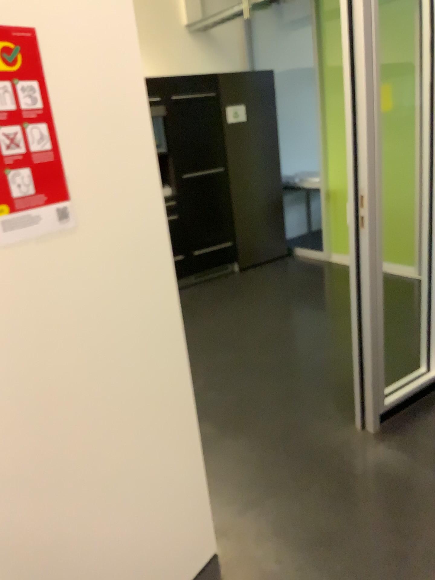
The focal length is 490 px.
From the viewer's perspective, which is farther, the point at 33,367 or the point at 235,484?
the point at 235,484

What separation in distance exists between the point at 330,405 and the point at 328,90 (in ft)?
10.4

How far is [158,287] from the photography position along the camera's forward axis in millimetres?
1365

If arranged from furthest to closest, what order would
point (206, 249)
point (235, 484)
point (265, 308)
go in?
point (206, 249)
point (265, 308)
point (235, 484)

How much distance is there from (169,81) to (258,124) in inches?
39.1

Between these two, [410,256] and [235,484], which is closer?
[235,484]

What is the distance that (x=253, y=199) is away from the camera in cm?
497

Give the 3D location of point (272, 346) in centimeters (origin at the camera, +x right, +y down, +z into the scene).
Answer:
(37, 42, 330)

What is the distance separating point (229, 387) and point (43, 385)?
1.82m

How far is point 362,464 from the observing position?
81.6 inches

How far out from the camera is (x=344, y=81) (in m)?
3.60

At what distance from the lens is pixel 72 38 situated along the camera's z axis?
1.08 meters

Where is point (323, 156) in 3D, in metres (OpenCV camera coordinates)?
(1.04, -1.23, 4.77)

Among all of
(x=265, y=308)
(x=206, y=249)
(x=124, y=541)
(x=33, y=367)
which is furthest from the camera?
(x=206, y=249)

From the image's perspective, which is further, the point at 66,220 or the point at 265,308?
the point at 265,308

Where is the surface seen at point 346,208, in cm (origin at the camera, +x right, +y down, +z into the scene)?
(107, -62, 405)

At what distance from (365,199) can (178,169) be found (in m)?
2.74

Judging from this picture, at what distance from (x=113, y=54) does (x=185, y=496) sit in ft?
4.24

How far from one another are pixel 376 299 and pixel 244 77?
131 inches

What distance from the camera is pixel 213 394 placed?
278 centimetres

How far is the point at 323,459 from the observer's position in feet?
6.98

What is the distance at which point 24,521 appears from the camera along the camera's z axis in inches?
43.3

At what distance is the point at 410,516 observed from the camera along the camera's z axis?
5.88ft
